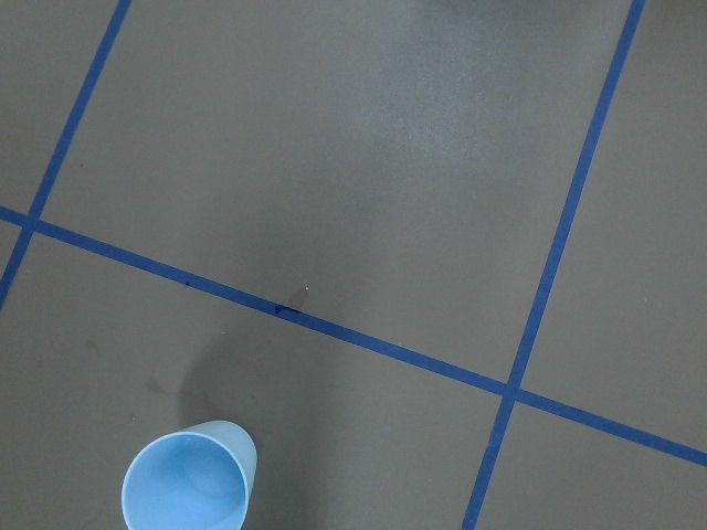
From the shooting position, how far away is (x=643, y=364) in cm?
39.2

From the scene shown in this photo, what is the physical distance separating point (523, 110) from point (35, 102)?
0.393 m

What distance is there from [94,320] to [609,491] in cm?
41.6

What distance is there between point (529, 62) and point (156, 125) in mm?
305

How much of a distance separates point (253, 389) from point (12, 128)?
11.27 inches

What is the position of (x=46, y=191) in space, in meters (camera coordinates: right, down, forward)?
(-0.245, -0.057, 0.405)

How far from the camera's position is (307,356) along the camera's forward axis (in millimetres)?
394

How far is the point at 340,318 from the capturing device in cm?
39.6

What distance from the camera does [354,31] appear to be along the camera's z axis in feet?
1.361

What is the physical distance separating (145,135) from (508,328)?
326mm

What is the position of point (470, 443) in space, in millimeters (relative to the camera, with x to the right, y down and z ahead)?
(89, 137, 388)

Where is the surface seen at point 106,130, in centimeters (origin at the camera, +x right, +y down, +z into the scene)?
(-19.9, -10.6, 40.9)

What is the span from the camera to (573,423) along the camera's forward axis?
389mm

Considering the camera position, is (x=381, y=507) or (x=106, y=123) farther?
(x=106, y=123)

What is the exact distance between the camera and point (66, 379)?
1.290 ft

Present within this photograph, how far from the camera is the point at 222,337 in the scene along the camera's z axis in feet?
1.297

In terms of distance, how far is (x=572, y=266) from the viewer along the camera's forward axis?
15.70 inches

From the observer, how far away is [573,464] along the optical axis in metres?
0.387

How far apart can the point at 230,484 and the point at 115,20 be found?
38.1cm
